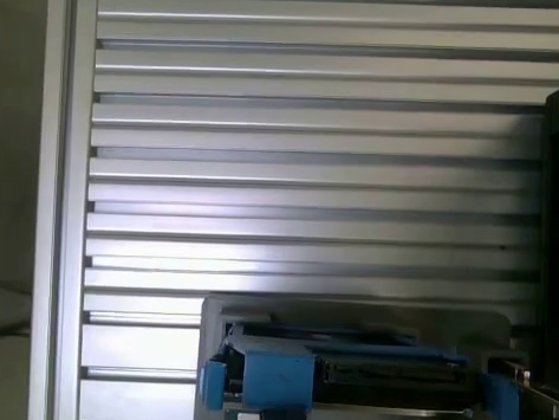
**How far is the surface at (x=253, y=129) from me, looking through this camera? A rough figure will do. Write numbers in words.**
thirty-four centimetres

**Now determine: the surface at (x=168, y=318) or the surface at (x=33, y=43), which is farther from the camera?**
the surface at (x=33, y=43)

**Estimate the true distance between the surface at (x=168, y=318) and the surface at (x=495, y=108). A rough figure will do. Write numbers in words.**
twenty-eight centimetres

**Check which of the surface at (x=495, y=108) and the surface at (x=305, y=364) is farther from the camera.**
the surface at (x=495, y=108)

